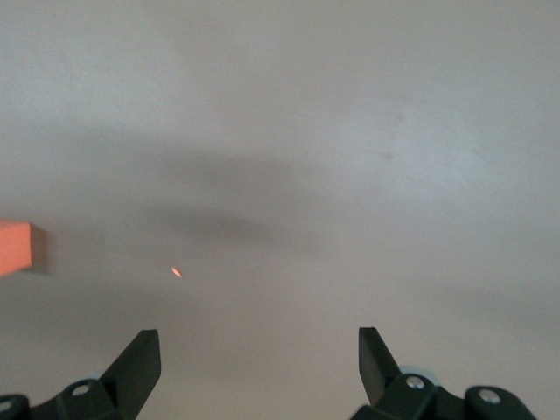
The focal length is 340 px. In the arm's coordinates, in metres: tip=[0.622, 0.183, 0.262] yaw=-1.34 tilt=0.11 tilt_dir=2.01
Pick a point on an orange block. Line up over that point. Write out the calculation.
Orange block: pixel (14, 232)
Spot straight below the gripper: (294, 229)
Gap right in the picture ≈ -0.362 m
Gap up in the picture ≈ 0.000 m
Picture right, in the arm's axes = (cos(yaw), sin(yaw)) = (cos(-1.34), sin(-1.34)) = (0.229, -0.973)
Picture up, in the arm's axes = (-sin(yaw), cos(yaw)) = (0.973, 0.229)
Move = gap right × picture right + gap up × picture up = -0.362 × (0.229, -0.973) + 0.000 × (0.973, 0.229) = (-0.083, 0.352) m
New position = tip + move = (0.622, 0.183) + (-0.083, 0.352) = (0.539, 0.535) m
Distance to move = √((-0.083)² + 0.352²) = 0.362 m
Lined up to begin with (within 0.02 m)? 0.362 ≥ 0.02, so no
